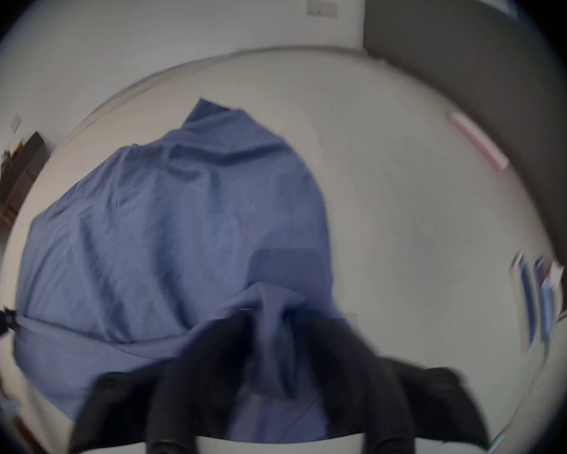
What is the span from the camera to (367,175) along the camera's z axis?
0.610 ft

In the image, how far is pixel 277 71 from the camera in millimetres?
384

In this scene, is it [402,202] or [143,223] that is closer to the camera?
[143,223]

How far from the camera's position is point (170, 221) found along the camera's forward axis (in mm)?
154

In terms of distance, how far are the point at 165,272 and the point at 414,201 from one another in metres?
0.250

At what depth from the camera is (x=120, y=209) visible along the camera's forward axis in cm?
15.6

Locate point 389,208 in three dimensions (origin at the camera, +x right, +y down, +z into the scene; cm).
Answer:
(10.4, -1.9, 16.6)

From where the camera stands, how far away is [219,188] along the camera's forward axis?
0.563 ft

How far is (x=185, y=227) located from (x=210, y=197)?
0.117 feet

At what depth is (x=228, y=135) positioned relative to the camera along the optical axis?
20.9cm

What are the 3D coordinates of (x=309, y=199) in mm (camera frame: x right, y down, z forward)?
(23, -25, 164)

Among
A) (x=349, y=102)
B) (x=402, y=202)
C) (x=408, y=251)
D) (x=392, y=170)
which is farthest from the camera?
(x=349, y=102)

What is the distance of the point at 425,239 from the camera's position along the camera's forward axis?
0.150 meters

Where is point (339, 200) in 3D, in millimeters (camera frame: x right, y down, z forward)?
(52, -25, 169)

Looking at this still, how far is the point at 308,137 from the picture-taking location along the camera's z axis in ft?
0.712

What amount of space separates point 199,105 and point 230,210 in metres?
0.200

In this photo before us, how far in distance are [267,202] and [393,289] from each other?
0.419 feet

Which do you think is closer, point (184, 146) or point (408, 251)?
point (408, 251)

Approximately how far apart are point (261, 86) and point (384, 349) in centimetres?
45.3

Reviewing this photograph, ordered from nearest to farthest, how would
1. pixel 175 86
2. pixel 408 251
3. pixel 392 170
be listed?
1. pixel 408 251
2. pixel 392 170
3. pixel 175 86

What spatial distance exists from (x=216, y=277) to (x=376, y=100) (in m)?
0.419

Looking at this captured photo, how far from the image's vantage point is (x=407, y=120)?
10.51 inches
